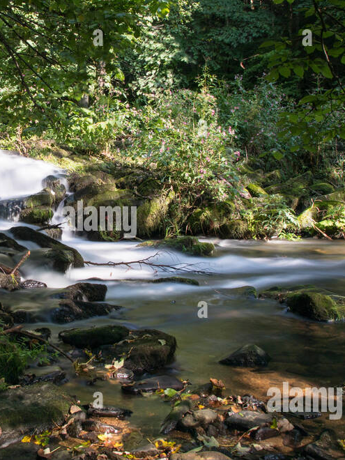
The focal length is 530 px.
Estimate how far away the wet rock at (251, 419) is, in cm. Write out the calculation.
Opposite edges: (225, 424), (271, 415)
Actual span: about 33.8 cm
Span in pixels = sqrt((271 - 225)^2 + (424 - 415)^2) = 47 px
Distance = focal length * actual span / span in pixels = 530 * 33.8 / 47 = 381.1 cm
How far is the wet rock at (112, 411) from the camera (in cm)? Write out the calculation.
Opposite edges: (86, 410), (131, 413)
Actual span: about 35.0 cm
Span in pixels = sqrt((131 - 86)^2 + (413 - 410)^2) = 45 px
Distance = focal length * actual span / span in pixels = 530 * 35.0 / 45 = 412.2 cm
